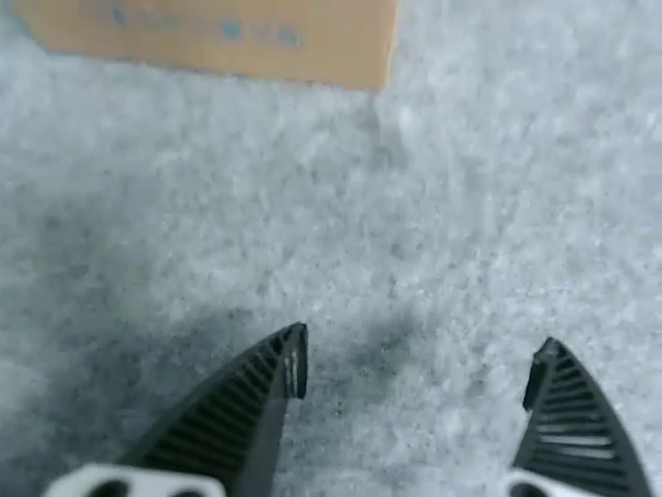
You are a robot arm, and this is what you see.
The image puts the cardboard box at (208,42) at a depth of 0.189 m.
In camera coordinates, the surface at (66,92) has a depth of 0.200 m.
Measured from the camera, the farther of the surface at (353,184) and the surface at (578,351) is the surface at (353,184).
